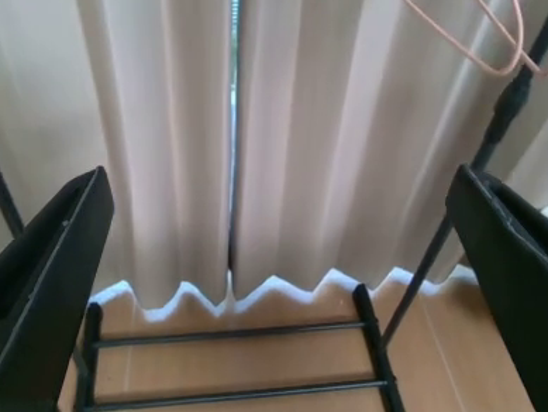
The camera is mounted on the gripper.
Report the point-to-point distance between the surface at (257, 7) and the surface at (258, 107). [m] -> Roughly 0.187m.
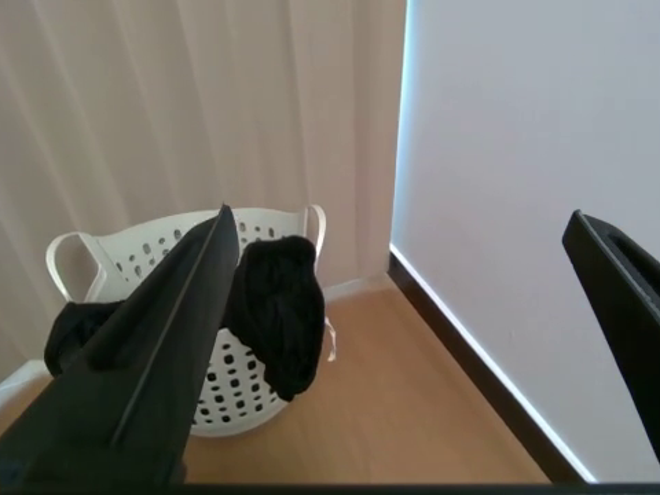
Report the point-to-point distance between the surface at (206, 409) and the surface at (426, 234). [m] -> Roughly 0.579m.
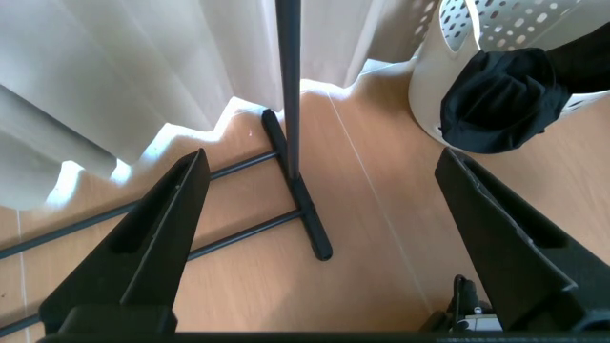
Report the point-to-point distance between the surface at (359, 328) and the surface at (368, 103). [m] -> Roughly 0.568m.
